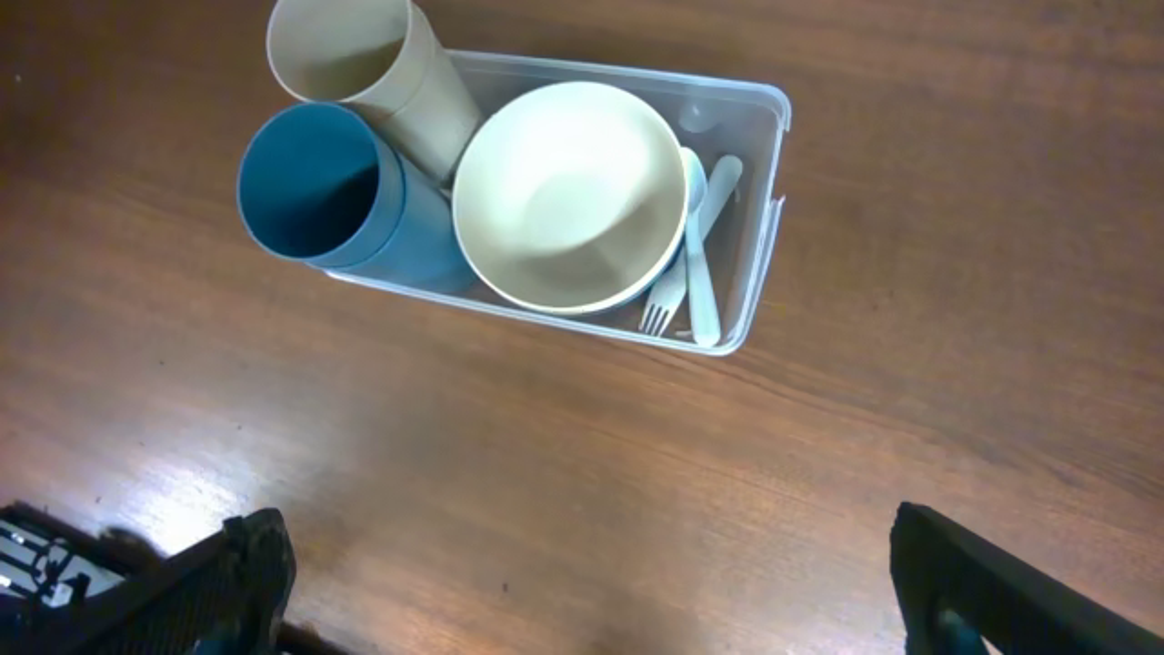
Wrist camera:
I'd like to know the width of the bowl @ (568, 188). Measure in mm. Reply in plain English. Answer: The real width of the bowl @ (568, 188) is roughly 169 mm.
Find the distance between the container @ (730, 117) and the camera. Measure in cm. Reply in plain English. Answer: The distance from the camera to the container @ (730, 117) is 43.5 cm.
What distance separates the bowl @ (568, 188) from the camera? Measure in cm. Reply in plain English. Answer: The distance between the lens and the bowl @ (568, 188) is 49.1 cm.
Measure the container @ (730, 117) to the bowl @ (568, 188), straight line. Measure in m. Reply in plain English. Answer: The container @ (730, 117) and the bowl @ (568, 188) are 0.138 m apart.
